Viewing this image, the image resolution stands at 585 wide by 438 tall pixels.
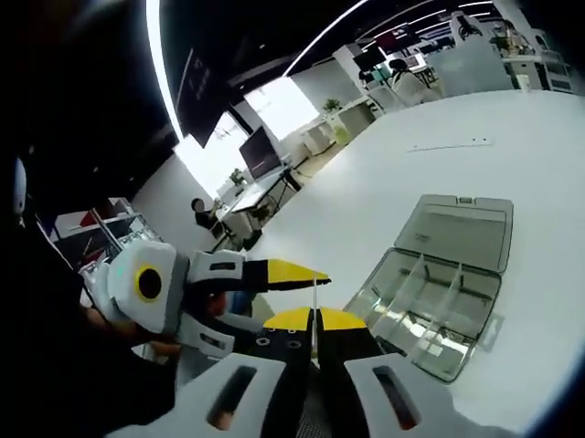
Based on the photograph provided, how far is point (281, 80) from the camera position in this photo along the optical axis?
14.873ft

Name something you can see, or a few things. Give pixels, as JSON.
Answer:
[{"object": "thin divider", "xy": [315, 294]}]

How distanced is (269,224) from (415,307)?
671 mm

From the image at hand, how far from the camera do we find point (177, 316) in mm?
125

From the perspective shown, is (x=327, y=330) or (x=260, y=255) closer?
(x=327, y=330)

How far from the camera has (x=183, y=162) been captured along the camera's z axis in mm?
3868

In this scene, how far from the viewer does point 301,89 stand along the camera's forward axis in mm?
4782

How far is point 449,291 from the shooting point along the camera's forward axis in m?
0.150

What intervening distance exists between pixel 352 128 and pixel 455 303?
4375 millimetres

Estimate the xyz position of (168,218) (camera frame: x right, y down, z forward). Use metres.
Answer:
(-3.431, -0.109, 3.913)

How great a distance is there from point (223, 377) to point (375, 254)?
0.318 metres

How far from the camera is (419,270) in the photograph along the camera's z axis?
0.663 ft

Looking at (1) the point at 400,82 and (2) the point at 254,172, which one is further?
(1) the point at 400,82

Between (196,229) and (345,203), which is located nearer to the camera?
(345,203)

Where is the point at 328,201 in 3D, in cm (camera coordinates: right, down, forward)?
(6.9, -6.9, 60.9)

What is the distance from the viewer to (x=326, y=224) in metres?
0.509

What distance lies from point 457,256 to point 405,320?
0.339 feet

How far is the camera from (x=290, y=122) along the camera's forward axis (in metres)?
4.828
